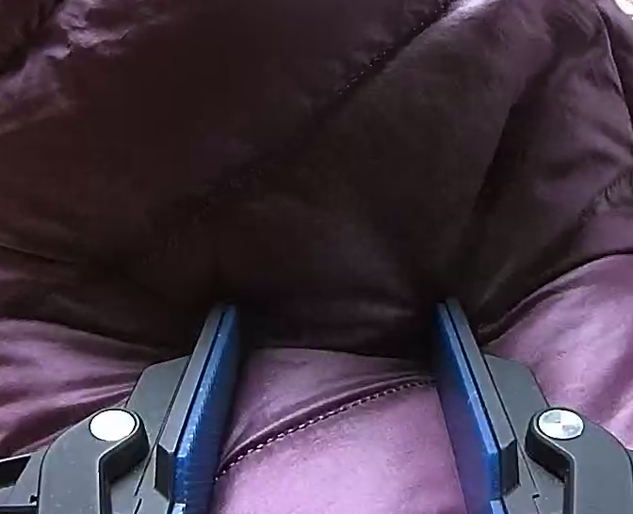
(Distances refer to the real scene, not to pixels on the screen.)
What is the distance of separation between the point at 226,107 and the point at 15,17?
0.184ft

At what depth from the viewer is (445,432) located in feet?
0.34

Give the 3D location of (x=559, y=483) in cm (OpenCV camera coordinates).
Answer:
(3.4, 3.4, 7.4)

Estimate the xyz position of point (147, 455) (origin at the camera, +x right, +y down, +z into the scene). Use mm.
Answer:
(-25, 30, 82)

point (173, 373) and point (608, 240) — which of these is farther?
point (608, 240)

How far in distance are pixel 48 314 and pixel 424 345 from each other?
8.4 cm

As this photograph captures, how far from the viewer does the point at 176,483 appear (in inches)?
3.09

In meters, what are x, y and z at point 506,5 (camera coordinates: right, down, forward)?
(0.042, -0.055, 0.116)

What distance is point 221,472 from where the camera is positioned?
0.10m

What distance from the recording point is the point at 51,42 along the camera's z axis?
0.11 meters

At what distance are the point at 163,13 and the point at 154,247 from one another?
0.161ft

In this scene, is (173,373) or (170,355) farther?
(170,355)

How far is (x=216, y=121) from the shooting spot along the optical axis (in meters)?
0.11

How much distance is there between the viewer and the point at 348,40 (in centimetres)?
11.2

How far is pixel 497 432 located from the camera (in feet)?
0.27

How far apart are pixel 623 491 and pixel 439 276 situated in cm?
6.7

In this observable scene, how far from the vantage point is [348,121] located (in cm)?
11.4

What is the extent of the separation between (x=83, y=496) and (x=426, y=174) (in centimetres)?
8.8

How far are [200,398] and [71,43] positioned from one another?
76 millimetres

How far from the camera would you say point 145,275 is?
125mm

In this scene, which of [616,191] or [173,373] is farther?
[616,191]
